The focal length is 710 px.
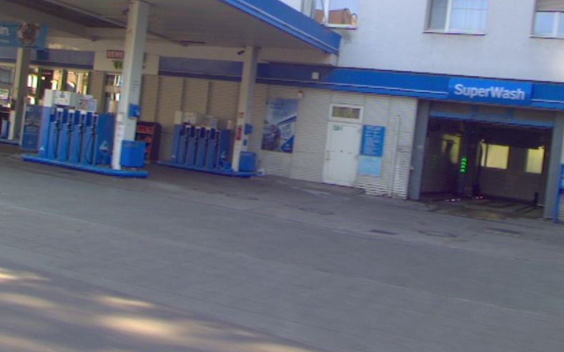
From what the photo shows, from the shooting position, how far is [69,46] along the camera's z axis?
2764cm

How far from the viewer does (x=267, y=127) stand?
24.2 m

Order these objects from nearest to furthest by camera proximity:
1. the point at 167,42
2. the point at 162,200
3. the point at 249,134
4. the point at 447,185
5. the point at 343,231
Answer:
the point at 343,231 → the point at 162,200 → the point at 249,134 → the point at 167,42 → the point at 447,185

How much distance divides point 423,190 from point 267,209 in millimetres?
11627

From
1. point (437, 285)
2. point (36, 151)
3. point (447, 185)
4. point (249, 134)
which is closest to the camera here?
point (437, 285)

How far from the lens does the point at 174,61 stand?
2564cm

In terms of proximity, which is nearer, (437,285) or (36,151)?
(437,285)

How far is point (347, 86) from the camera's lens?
22846mm

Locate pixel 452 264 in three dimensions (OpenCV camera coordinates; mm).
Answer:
(2464, 1226, 10215)

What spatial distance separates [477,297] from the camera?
24.9 feet

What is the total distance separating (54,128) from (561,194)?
14.1m

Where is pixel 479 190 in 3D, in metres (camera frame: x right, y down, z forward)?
(8.09, 0.57, 28.96)

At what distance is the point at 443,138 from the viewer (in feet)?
89.8

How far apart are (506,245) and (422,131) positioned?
8847mm

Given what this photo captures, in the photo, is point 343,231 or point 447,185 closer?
point 343,231

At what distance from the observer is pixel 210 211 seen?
517 inches

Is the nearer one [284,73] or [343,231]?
[343,231]

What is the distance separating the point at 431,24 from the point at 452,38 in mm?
963

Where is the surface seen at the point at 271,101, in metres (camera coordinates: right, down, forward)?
(-0.36, -2.50, 24.16)

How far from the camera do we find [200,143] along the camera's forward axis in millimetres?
24164

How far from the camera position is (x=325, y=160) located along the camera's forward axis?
76.6ft

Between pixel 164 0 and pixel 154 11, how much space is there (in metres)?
1.88

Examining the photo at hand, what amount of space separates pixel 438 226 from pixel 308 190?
582 cm
